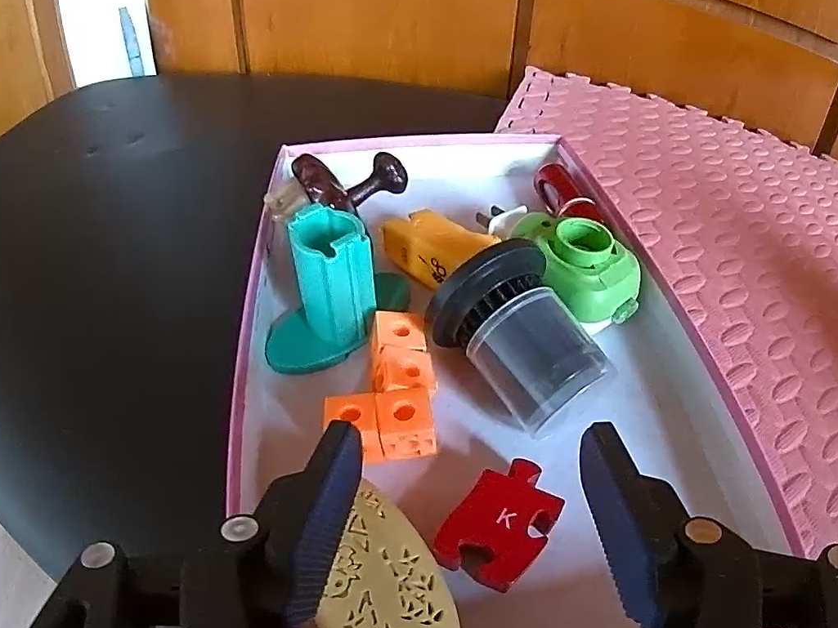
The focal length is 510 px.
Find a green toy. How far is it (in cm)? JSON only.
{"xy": [592, 265], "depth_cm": 22.2}
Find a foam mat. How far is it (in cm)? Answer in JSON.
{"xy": [800, 285], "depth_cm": 29.5}
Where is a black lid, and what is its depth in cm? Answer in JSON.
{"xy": [485, 276], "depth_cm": 18.8}
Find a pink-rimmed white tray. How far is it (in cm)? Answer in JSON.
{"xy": [677, 326], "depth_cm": 21.8}
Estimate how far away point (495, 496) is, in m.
0.162
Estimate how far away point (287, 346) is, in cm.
21.1
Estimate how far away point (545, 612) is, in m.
0.146
